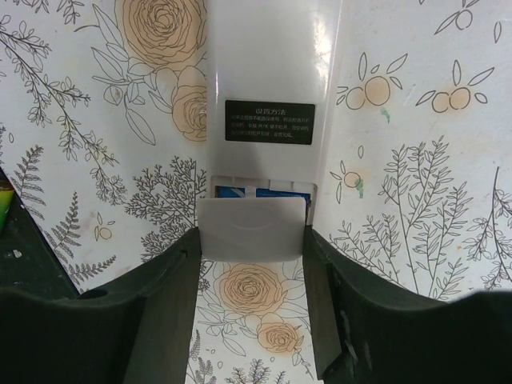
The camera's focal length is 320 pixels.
Does the black label located at x=285, y=123 appear on the left or right relative to the tool tip?
Answer:
Right
Tell me whether the jaws would still fall short of the black label located at x=285, y=123 once pushed 1.3 centimetres along their axis.
Answer:
Yes
